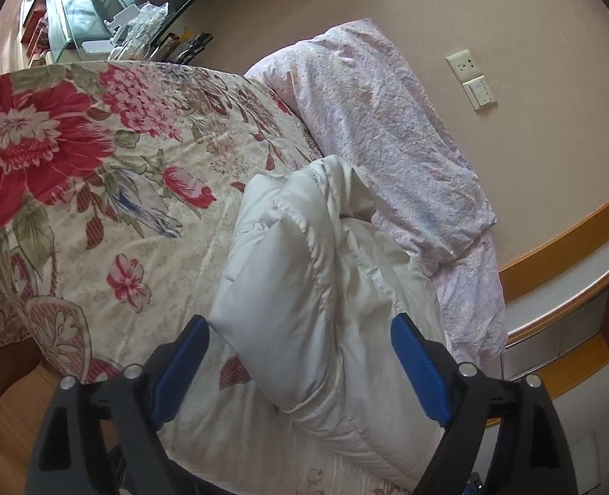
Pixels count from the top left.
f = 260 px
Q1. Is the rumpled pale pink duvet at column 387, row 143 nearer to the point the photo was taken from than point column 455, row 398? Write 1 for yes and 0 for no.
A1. 0

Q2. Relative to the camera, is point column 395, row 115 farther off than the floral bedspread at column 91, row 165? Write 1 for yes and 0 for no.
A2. 1

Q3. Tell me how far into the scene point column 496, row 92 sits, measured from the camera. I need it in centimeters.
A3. Around 49.3 cm.

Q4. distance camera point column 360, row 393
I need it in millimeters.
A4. That's 126 mm.

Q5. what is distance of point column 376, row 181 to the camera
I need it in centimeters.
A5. 52.3 cm.

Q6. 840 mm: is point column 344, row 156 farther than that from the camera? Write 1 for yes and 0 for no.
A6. 0

